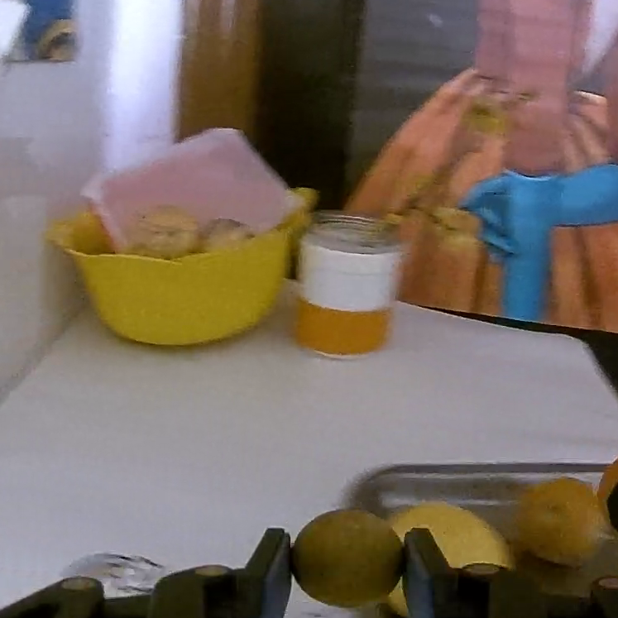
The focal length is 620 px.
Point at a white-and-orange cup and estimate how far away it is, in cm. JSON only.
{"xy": [346, 285], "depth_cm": 46.6}
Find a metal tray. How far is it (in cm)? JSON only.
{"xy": [473, 480], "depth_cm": 35.3}
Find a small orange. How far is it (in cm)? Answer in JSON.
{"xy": [559, 517], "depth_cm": 29.4}
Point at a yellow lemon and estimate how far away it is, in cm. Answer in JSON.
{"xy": [462, 532], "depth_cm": 25.4}
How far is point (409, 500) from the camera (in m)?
0.345
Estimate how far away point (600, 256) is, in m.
0.814
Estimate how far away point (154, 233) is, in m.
0.401
